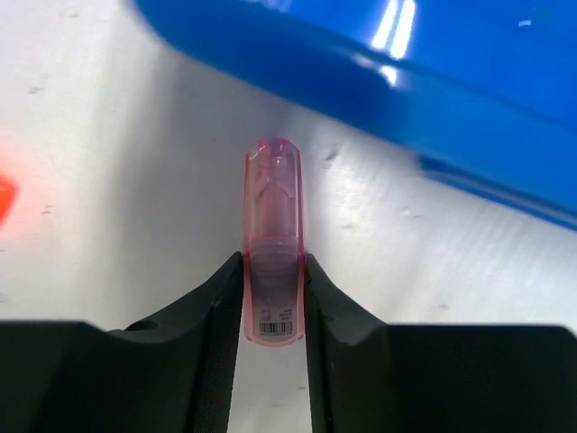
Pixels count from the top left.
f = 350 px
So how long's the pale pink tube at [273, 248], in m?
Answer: Looks like 0.081 m.
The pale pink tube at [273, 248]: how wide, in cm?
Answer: I'd say 2.3 cm.
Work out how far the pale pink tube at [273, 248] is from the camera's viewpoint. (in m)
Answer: Somewhere near 0.135 m.
